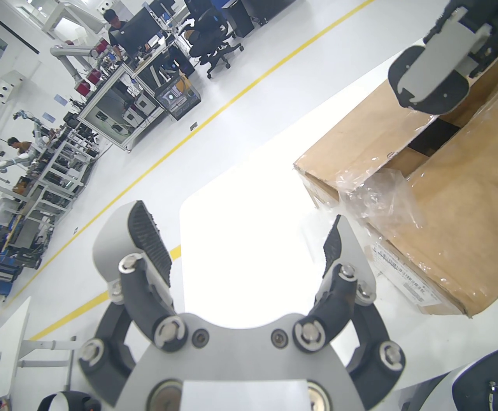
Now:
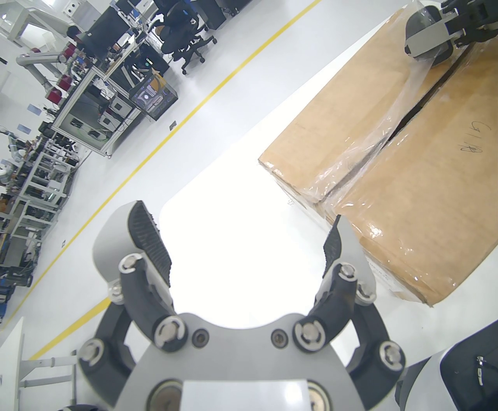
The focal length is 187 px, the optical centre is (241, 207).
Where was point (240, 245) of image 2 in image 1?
[259, 247]
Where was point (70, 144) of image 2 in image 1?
[92, 136]
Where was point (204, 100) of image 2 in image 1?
[226, 104]
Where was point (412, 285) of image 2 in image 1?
[454, 296]
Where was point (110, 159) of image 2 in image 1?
[129, 154]
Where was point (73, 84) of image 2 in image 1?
[101, 78]
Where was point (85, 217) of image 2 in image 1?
[99, 207]
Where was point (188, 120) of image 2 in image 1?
[209, 122]
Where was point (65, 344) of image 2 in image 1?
[67, 328]
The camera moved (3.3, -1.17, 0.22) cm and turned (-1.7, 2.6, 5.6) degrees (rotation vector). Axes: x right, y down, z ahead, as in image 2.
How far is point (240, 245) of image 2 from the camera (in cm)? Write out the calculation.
In image 1: (259, 247)
Lens distortion: small
With the camera's turn undone = (259, 247) rotated by (1.7, -2.6, -5.6) degrees = (254, 240)
Shift in x = 254 - 240 = 14 px
Pixels from centre = 254 - 241 = 13 px
Depth = (focal length · move right - pixels from centre · move ahead) / shift = (187 · 3.3 - 13 · 0.22) / 14 = (617.1 - 2.86) / 14 = 614.24 / 14 = 43.9 cm
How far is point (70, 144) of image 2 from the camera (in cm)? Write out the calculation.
In image 1: (92, 136)
Lens distortion: too large to triangulate
Depth ≈ 425.8 cm
